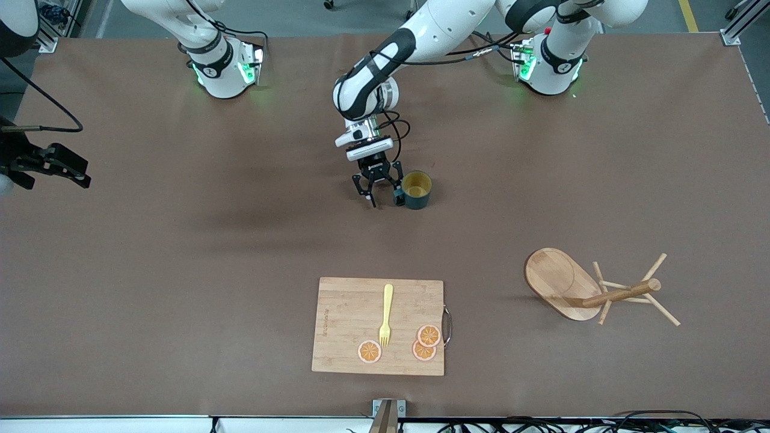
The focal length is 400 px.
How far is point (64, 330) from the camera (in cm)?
103.7
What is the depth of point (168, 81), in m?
1.321
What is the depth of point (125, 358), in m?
1.013
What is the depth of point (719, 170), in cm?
117.4
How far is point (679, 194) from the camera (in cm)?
115.0
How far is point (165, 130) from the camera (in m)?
1.257
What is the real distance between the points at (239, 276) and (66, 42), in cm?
108.6
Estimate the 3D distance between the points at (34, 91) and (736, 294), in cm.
219.7
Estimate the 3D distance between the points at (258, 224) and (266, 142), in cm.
27.4
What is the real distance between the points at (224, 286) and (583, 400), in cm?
95.8
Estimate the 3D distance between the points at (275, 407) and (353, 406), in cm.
19.1
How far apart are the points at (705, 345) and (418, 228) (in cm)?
77.4
